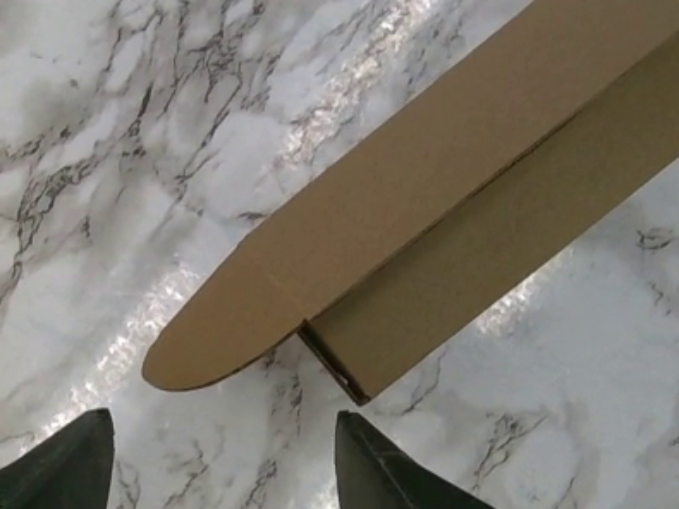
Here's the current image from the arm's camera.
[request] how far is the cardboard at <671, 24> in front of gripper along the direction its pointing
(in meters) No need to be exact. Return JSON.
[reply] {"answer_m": 0.04}
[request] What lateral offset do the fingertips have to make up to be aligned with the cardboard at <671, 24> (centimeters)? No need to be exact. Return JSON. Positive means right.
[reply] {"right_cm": 8}
